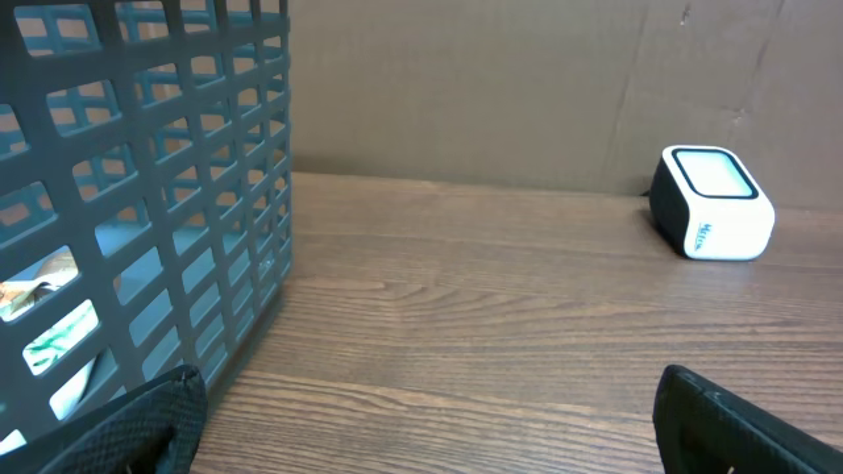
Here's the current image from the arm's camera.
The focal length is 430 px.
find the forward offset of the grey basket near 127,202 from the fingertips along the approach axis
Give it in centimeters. 7.0 cm forward.
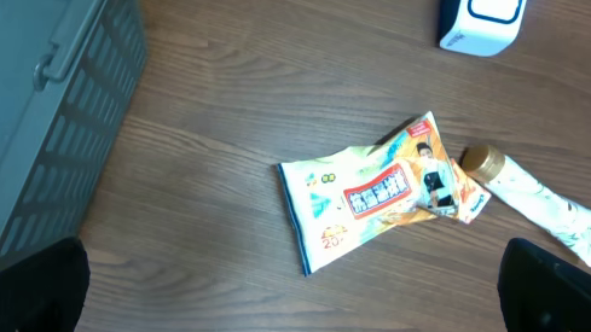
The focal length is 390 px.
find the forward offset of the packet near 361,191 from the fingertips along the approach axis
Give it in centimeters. 31.6 cm forward.
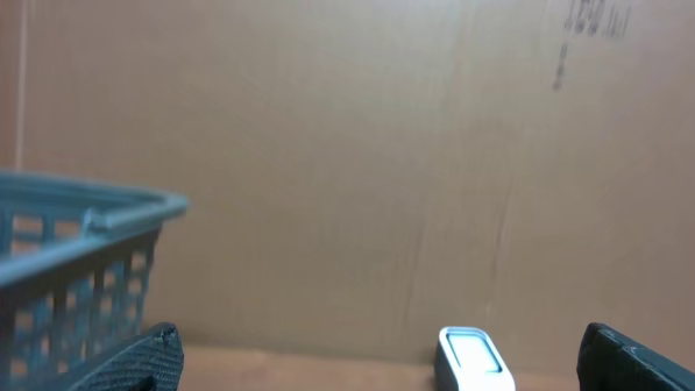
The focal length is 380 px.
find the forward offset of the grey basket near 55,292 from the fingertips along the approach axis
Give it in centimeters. 8.5 cm forward.
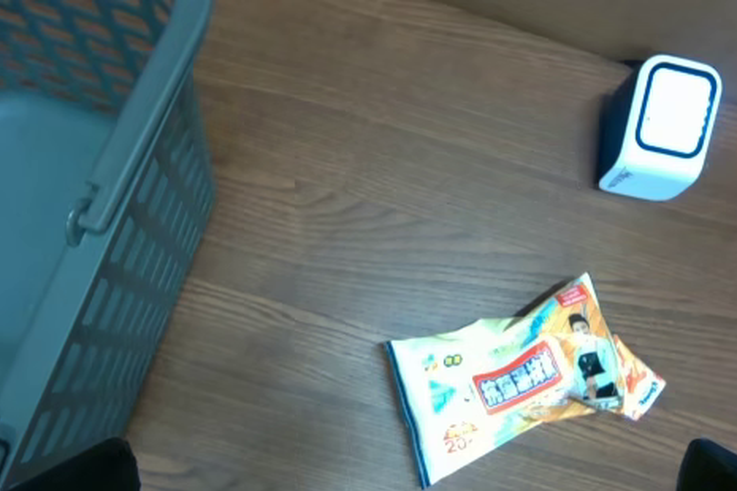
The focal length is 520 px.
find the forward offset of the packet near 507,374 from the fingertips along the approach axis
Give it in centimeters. 31.7 cm forward.
